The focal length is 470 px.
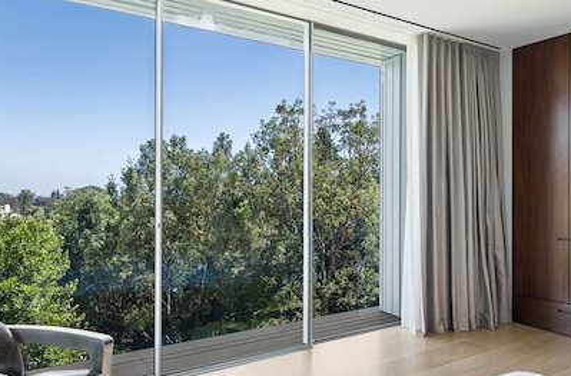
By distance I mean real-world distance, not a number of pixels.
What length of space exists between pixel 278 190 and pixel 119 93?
5.08ft

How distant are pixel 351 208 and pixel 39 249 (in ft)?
9.16

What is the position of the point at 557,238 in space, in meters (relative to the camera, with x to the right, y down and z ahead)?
(2.59, 0.48, 4.28)

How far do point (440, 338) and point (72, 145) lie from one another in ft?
11.7

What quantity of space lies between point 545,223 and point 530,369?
1.64 metres

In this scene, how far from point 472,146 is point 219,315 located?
114 inches

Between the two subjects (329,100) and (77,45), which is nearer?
(77,45)

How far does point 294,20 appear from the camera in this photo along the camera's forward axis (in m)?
4.04

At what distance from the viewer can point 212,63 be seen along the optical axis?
4.03 meters

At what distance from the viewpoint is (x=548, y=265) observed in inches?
171

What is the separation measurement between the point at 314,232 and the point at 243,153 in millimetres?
1025

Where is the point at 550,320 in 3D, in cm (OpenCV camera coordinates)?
(255, 128, 431)

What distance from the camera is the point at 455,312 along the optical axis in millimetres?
4369

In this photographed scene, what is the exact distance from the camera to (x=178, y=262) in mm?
3730

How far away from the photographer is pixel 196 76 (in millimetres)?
3936

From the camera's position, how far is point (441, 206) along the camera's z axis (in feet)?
14.4

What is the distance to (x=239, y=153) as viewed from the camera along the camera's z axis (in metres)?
4.06

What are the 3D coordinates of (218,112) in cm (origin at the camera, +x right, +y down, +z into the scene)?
(-55, -63, 400)

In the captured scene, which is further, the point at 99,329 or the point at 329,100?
the point at 329,100

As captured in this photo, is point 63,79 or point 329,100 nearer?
point 63,79

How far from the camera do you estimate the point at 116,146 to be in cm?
395
